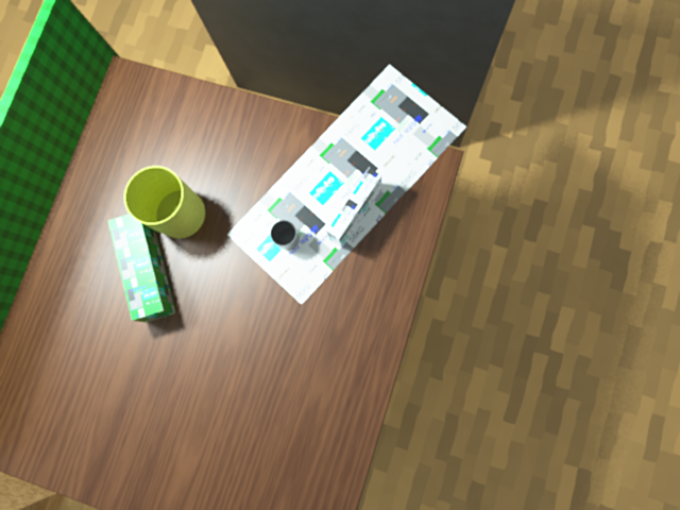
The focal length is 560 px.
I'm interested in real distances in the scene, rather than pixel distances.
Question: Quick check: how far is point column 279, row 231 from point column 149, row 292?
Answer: Approx. 28.4 cm

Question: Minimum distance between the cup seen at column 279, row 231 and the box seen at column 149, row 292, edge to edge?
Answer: Approx. 23.8 cm

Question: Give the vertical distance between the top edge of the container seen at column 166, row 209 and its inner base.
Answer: Approx. 14.2 cm

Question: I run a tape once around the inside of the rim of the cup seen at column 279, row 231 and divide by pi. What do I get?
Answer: Approx. 5.0 cm

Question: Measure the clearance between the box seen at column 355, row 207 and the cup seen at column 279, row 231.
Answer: Approx. 6.0 cm

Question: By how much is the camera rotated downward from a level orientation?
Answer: Approx. 79°

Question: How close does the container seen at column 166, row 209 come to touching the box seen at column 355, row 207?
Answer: Approx. 26.9 cm

